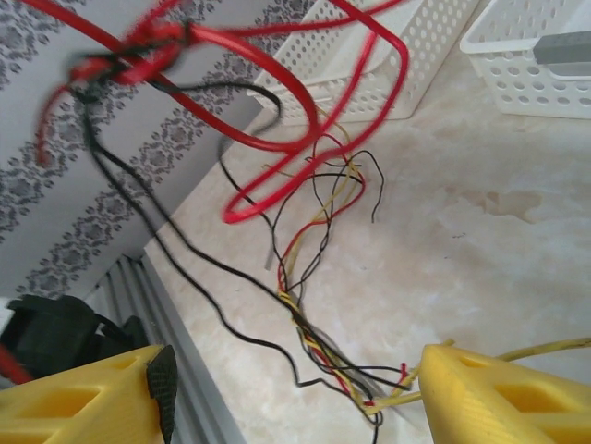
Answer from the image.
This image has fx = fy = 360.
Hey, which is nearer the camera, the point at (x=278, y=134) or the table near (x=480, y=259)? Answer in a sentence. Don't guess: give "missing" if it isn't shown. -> Between the point at (x=278, y=134) and the table near (x=480, y=259), the one closer to the camera is the table near (x=480, y=259).
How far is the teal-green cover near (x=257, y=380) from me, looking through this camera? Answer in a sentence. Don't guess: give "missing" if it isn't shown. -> missing
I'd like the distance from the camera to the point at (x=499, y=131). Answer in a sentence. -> Seen from the camera, the point at (x=499, y=131) lies at a depth of 31.9 centimeters.
